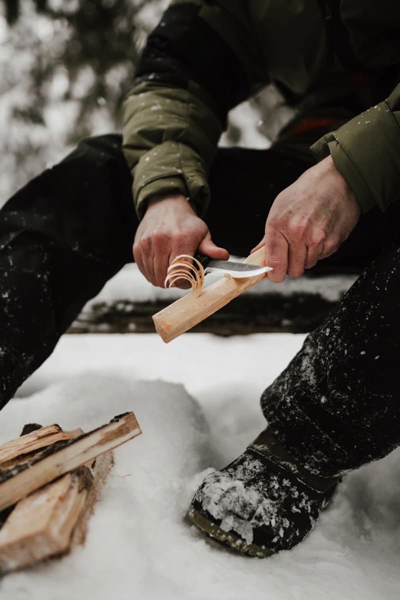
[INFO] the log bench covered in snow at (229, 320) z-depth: 49.7 inches.
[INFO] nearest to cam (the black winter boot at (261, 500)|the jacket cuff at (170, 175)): The black winter boot.
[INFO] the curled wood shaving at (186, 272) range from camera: 32.5 inches.
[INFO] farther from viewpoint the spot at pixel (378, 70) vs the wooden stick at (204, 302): The spot at pixel (378, 70).
